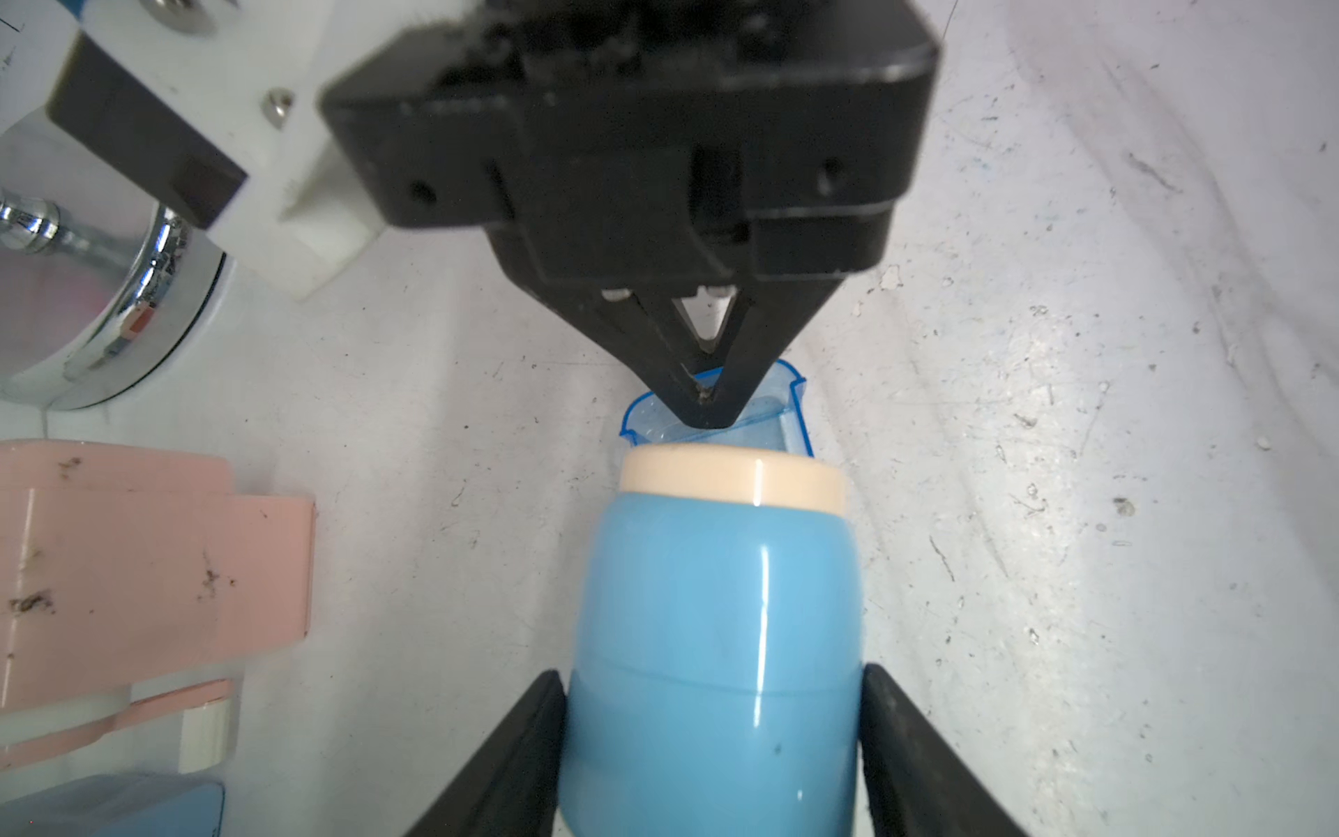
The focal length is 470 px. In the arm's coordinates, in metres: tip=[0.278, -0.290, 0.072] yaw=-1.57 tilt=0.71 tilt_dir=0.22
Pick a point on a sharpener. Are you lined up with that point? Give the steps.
Sharpener: pixel (716, 615)
Going straight down, the gripper lands at: (693, 686)
Offset right in the image ≈ 0.009 m
Offset up in the image ≈ 0.016 m
Image right, in the arm's axes = (cos(yaw), sin(yaw)) = (cos(-1.57), sin(-1.57)) = (0.001, -1.000)
Image up, in the arm's axes = (-sin(yaw), cos(yaw)) = (1.000, 0.001)
Move = offset right × image right + offset up × image up = 0.009 × (0.001, -1.000) + 0.016 × (1.000, 0.001) = (0.016, -0.009) m
New position = tip + move = (0.278, -0.290) + (0.016, -0.009) = (0.294, -0.299) m
Distance to move = √(0.016² + (-0.009)²) = 0.018 m
Lined up (within 0.02 m)? 0.018 < 0.02, so yes
